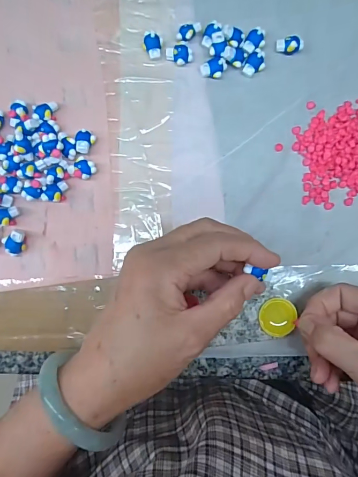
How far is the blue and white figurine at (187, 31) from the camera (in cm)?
29.2
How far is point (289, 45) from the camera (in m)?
0.29
